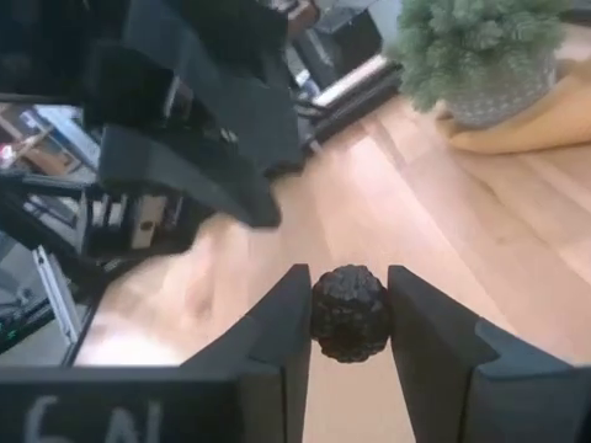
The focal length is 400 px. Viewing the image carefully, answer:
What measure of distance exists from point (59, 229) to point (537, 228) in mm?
616

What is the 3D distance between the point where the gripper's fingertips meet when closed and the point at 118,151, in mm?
110

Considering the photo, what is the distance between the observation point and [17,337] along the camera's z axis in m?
0.699

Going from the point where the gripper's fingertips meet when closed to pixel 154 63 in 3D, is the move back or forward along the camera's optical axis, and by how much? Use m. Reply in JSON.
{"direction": "forward", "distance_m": 0.049}

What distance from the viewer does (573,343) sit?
0.657ft

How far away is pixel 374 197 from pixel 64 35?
0.301m

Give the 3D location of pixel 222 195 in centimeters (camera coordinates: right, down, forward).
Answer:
(-2.7, -1.0, 14.8)

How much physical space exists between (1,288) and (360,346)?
4.342 m

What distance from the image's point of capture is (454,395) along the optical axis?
0.221 ft

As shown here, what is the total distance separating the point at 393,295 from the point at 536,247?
203 mm

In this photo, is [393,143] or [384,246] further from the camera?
[393,143]

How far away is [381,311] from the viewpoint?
0.326 feet

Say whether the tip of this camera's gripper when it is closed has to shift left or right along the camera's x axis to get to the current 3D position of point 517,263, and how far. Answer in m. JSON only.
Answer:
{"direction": "right", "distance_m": 0.129}

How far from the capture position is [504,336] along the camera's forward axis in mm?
65

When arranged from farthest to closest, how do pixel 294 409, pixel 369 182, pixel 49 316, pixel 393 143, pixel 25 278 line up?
pixel 25 278
pixel 49 316
pixel 393 143
pixel 369 182
pixel 294 409

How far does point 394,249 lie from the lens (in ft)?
1.082

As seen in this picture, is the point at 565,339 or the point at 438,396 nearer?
the point at 438,396

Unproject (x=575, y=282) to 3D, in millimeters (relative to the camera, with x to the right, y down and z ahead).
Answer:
(163, 35, 221)

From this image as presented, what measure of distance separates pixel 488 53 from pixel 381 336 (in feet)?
0.872

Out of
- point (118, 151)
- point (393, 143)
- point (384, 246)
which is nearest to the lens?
point (118, 151)

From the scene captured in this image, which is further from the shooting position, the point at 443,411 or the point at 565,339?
the point at 565,339

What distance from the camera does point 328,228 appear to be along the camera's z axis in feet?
1.337

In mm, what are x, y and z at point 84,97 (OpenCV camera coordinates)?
(-84, -49, 161)

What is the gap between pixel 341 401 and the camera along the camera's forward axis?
0.849 feet

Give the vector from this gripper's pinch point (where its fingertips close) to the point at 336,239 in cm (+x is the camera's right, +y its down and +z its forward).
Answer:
(2.4, 0.0, 27.8)

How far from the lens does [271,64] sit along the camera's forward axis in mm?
141

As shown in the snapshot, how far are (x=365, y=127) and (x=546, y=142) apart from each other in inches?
9.99
